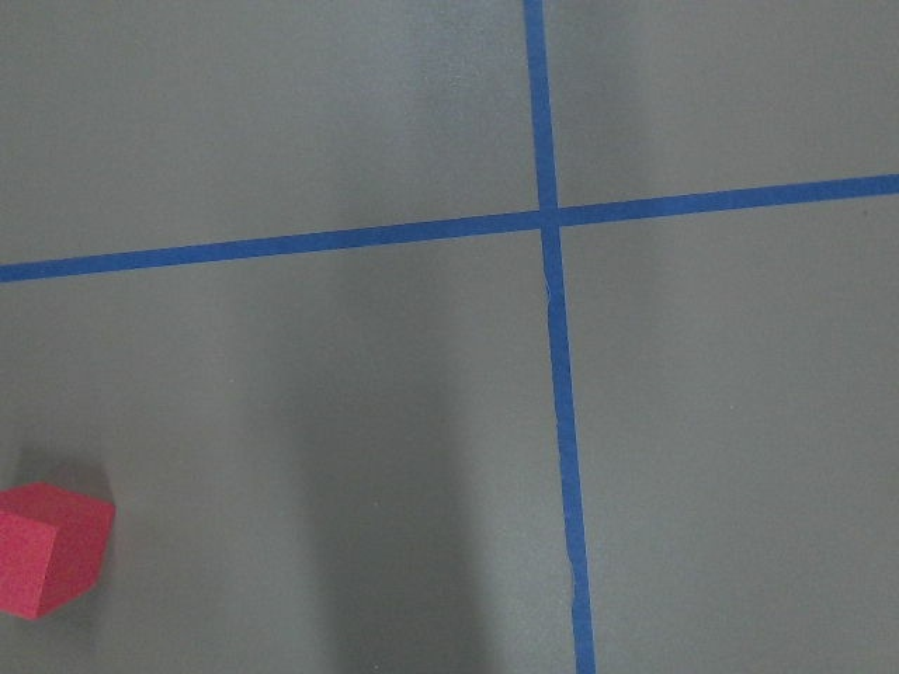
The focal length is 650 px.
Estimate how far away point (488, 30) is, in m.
0.353
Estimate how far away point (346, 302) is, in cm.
36.1
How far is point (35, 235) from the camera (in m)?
0.378
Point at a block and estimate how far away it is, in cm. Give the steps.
Position in the image: (54, 530)
Edge pixels: (57, 487), (57, 607)
Apparent size = 607 - 487 = 120 px
Actual size ≈ 6.5 cm
Distance = focal length · actual size / apparent size = 650 · 6.5 / 120 = 35.2 cm
